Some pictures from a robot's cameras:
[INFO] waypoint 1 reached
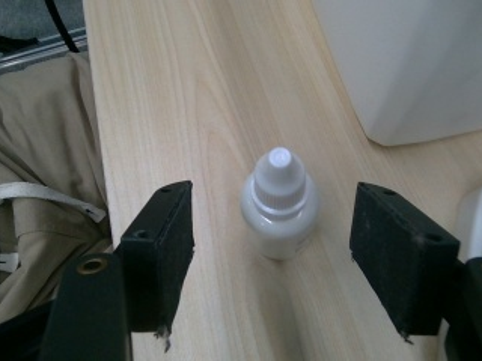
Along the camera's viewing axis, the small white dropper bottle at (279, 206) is 10.9 cm out.
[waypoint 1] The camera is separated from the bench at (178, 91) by 21.3 cm.
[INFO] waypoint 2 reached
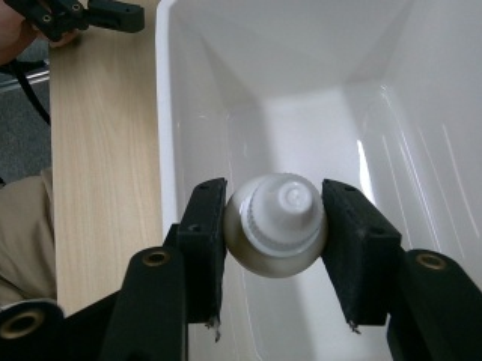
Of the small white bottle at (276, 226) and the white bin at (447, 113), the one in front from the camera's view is the small white bottle.
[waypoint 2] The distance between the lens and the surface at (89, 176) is 30.5 cm.
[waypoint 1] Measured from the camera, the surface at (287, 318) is 15.5 cm away.
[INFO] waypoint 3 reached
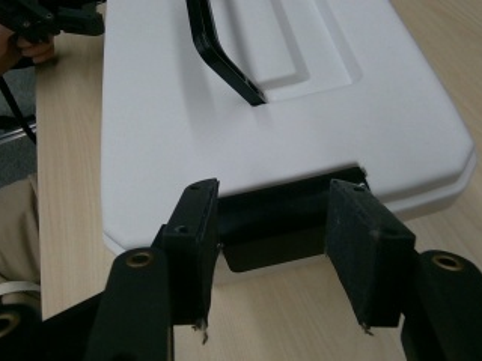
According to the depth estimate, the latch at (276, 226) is 13.9 cm from the camera.
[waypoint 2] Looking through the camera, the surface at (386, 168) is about 26.7 cm away.
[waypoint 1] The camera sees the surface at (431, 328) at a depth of 7.4 cm.
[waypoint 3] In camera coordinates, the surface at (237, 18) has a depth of 20.0 cm.
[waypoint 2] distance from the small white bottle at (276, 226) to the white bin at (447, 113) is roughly 20.0 cm
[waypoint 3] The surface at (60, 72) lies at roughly 42.3 cm from the camera.
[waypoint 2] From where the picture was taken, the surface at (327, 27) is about 22.5 cm away.
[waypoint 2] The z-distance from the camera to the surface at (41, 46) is 122.5 cm.
